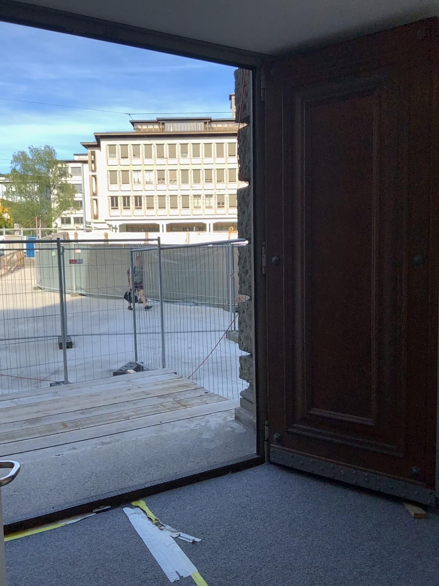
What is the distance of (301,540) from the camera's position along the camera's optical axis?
2648 mm

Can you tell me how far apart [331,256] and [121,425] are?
251cm

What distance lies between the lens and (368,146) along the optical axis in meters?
2.99

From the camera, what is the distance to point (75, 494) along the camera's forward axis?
3.08 m

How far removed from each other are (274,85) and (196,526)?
287 centimetres

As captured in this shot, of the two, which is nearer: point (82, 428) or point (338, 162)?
point (338, 162)

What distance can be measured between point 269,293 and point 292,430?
3.22 ft

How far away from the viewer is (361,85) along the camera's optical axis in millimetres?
2986

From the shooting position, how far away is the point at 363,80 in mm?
2977

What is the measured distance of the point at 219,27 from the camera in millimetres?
2840

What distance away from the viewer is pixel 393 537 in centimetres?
266

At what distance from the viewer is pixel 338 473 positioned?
10.6 feet

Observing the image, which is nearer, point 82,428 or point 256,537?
point 256,537

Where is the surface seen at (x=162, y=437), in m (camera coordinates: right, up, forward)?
(-0.47, -1.25, 4.06)

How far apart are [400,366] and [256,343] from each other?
3.39ft

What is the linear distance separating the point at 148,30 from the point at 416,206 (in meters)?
1.89

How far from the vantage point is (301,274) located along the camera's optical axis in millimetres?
3324

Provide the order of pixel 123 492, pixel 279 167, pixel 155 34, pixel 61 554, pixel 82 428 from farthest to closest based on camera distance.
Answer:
pixel 82 428, pixel 279 167, pixel 123 492, pixel 155 34, pixel 61 554

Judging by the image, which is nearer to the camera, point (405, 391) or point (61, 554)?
point (61, 554)

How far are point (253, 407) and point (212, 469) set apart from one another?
0.53 meters

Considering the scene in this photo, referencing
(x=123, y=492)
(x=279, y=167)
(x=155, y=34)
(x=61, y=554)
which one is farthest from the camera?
(x=279, y=167)

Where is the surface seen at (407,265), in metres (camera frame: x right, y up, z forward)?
(1.13, 0.13, 2.92)

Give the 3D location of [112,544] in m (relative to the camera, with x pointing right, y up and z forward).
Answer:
(-0.58, -1.40, 2.65)
